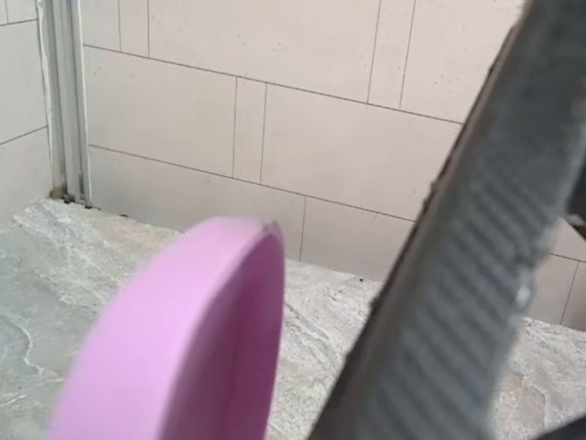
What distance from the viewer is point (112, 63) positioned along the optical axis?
30.19 inches

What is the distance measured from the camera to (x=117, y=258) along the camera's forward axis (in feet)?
2.280

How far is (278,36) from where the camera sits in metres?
0.670

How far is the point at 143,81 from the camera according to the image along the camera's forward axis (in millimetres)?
761

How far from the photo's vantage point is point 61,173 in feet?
2.733

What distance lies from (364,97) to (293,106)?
0.294ft

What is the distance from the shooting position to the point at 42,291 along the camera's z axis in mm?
635

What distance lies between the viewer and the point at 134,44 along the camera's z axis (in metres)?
0.744

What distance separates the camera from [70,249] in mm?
706

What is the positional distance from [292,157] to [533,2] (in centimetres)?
67.5

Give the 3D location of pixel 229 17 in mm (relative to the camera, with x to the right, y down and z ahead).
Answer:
(-68, -218, 683)

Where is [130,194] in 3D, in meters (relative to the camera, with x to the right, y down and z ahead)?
(-0.211, -0.035, 0.841)

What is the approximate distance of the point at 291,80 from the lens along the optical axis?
68.5cm

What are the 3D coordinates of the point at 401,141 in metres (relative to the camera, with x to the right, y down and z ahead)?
(0.128, -0.085, 0.665)
